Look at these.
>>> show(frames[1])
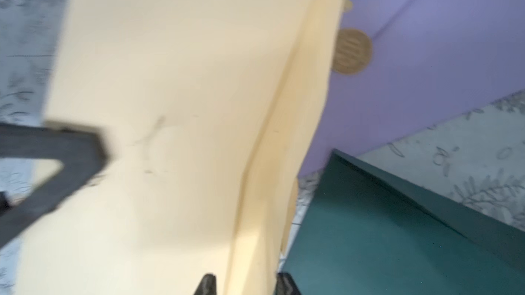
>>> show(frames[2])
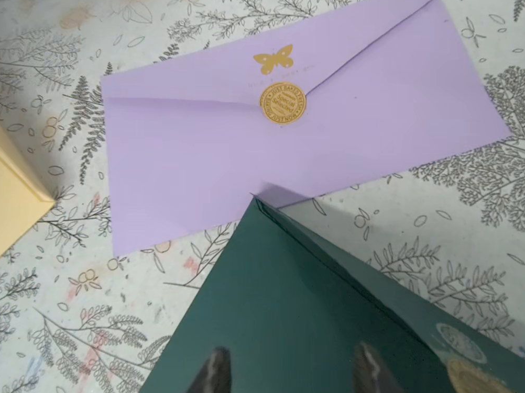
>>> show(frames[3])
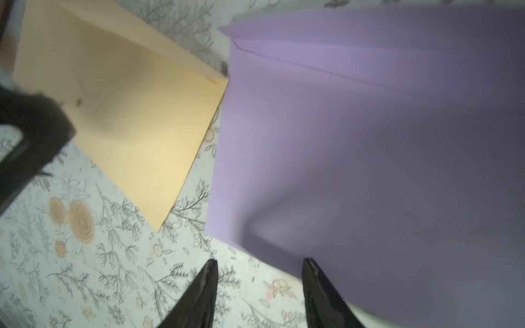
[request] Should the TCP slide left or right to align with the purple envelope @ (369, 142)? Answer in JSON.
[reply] {"result": "right"}
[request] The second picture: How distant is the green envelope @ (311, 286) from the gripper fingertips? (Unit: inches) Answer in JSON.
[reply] {"result_in": 3.0}
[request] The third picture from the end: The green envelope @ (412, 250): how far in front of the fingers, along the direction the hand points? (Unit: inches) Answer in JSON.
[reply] {"result_in": 1.6}
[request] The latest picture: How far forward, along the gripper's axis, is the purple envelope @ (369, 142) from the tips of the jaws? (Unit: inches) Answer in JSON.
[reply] {"result_in": 0.6}
